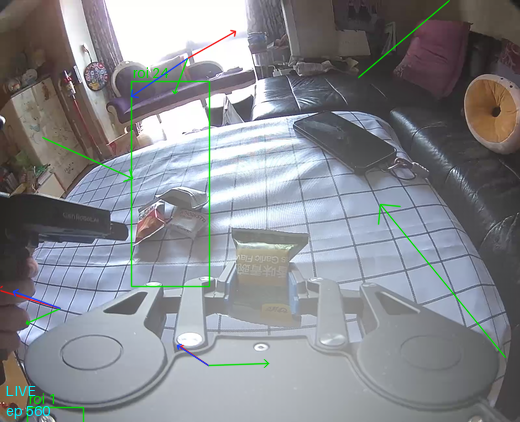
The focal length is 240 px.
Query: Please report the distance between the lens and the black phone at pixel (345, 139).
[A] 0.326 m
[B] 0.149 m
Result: A
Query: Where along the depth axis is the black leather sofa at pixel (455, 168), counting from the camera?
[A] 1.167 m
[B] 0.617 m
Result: B
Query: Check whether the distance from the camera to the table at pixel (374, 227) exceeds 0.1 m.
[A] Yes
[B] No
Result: A
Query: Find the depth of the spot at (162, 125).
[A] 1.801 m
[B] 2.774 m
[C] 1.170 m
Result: B
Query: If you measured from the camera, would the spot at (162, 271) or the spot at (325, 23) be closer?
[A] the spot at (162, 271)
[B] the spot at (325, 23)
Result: A
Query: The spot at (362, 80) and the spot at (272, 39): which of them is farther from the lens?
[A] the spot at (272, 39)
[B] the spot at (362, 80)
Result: A
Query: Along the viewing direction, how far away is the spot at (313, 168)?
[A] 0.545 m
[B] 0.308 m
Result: B
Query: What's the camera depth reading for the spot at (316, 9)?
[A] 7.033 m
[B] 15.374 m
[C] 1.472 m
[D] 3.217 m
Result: C
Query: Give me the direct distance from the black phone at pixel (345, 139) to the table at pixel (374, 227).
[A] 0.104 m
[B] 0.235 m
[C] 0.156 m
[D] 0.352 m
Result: C
